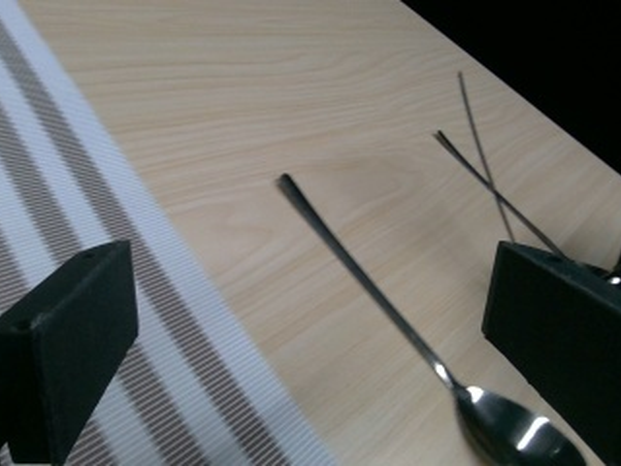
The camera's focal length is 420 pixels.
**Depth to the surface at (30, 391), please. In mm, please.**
roughly 58 mm

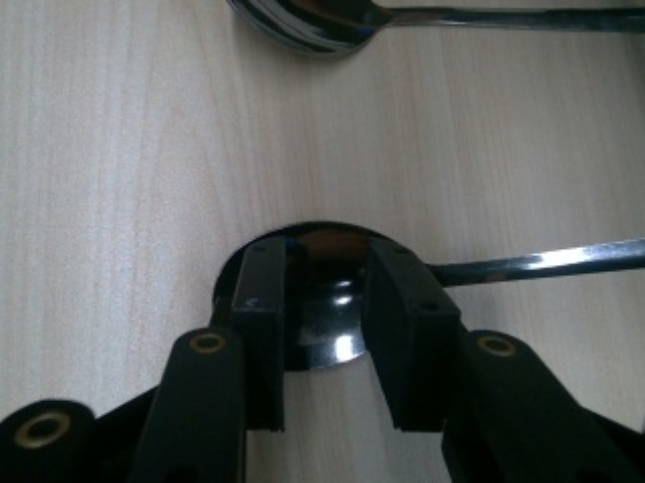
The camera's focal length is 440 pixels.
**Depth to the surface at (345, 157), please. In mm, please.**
roughly 122 mm

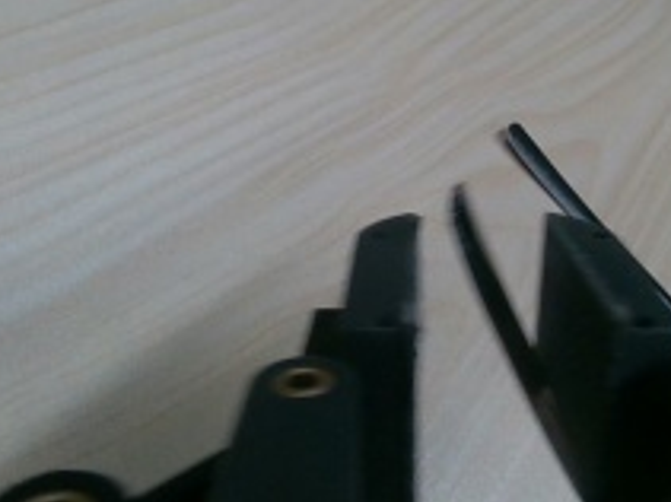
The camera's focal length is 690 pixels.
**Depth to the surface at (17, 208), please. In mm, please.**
roughly 146 mm

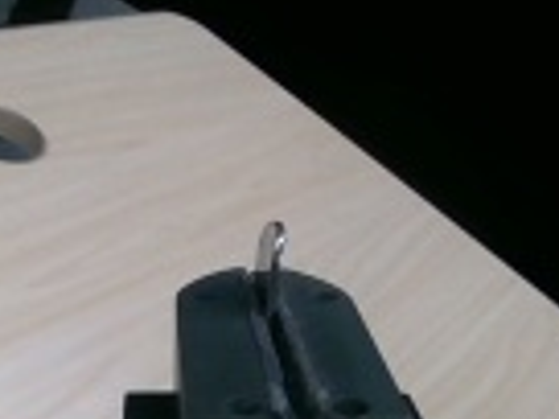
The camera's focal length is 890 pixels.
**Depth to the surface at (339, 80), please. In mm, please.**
roughly 1420 mm

